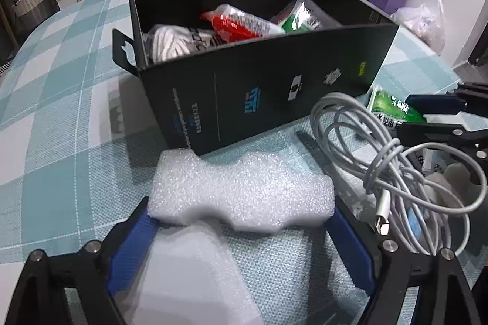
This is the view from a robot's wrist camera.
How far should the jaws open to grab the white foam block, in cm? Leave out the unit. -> 4
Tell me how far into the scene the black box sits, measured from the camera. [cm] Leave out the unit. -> 13
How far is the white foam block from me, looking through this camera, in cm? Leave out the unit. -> 10
